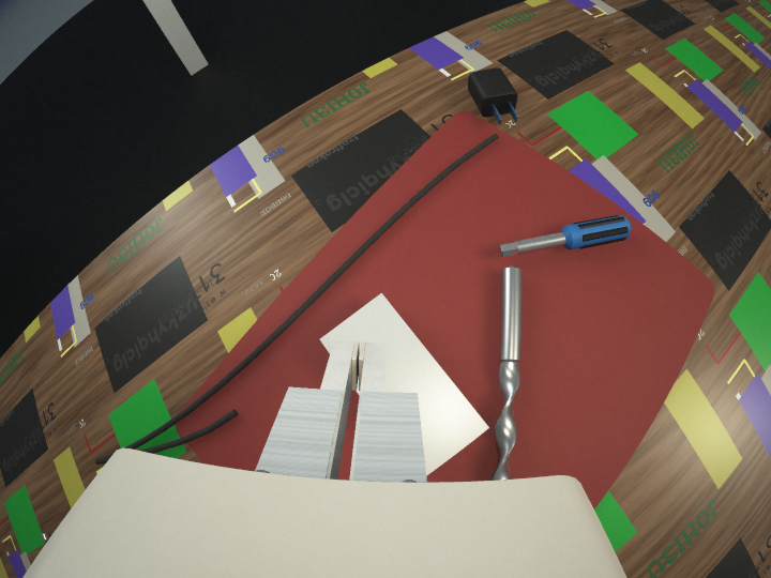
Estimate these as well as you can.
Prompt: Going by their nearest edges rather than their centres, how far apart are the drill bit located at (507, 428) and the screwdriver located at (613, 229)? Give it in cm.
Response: 0.7

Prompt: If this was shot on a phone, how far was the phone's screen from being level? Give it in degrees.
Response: 20

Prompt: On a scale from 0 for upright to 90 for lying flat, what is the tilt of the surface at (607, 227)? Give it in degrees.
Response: 82

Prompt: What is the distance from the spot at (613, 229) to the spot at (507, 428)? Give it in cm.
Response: 13.5

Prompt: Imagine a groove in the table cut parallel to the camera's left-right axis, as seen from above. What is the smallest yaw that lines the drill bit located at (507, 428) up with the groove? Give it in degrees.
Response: 84

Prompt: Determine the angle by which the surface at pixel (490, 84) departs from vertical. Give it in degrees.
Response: 90

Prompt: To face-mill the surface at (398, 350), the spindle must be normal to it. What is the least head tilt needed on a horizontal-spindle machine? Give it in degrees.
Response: 90

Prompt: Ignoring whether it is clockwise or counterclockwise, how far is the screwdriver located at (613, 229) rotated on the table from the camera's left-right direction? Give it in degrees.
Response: 10

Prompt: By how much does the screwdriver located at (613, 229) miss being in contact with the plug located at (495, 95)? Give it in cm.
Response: 8.8

